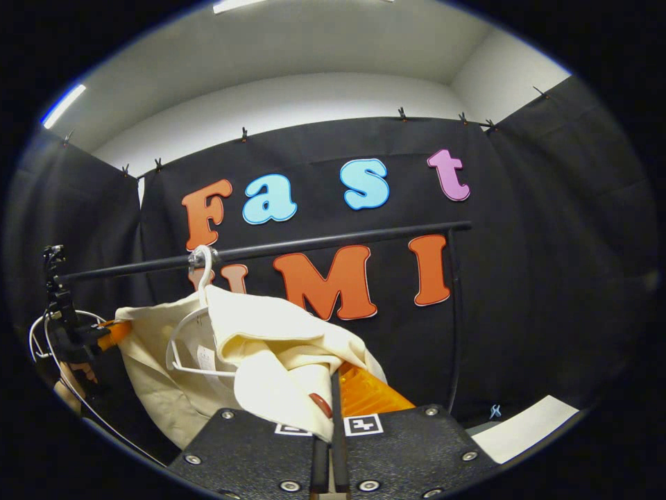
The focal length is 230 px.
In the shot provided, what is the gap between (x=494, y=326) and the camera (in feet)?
2.551

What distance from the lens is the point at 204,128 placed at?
94.1 centimetres

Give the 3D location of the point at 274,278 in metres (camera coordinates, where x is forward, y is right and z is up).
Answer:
(0.869, -0.237, -0.132)

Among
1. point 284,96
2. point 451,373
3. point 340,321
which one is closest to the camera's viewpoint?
point 451,373

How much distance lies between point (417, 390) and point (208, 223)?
1314mm

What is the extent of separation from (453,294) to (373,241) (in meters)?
0.183

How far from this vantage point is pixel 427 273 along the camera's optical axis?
811 mm

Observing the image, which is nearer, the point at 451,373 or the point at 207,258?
the point at 207,258

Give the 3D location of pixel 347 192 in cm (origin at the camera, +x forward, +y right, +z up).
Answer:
(84.3, 5.7, 25.5)

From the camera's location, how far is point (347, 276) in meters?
0.826

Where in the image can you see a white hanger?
(192, 327)

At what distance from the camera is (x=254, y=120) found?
978 millimetres

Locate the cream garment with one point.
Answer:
(269,347)

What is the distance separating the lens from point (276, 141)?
914 millimetres

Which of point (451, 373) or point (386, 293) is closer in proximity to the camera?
point (451, 373)

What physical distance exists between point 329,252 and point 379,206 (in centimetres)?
28.0

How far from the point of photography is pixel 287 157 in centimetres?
88.8

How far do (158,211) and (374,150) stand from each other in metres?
1.114

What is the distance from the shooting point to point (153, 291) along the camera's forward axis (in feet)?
2.747

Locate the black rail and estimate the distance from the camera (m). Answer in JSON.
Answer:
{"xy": [295, 246], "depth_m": 0.291}
